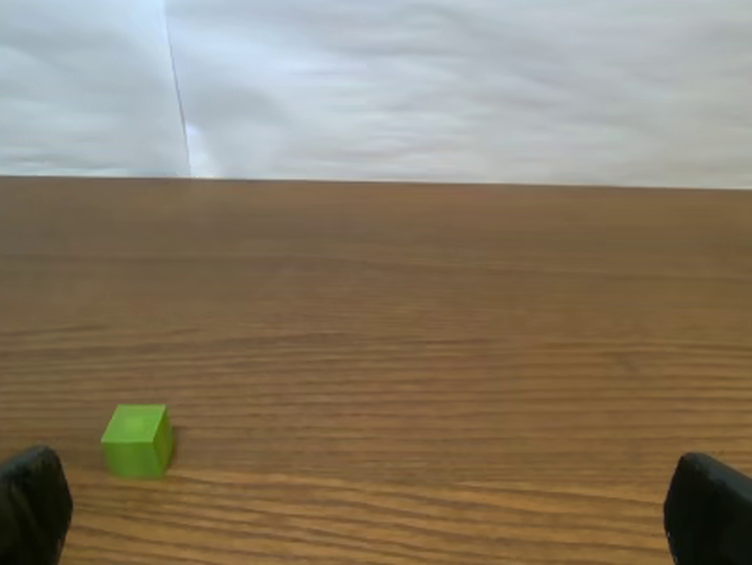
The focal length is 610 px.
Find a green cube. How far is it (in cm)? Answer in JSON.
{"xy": [139, 440], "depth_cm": 30.7}
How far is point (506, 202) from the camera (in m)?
0.595
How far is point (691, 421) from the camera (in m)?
0.346
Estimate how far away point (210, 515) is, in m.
0.297
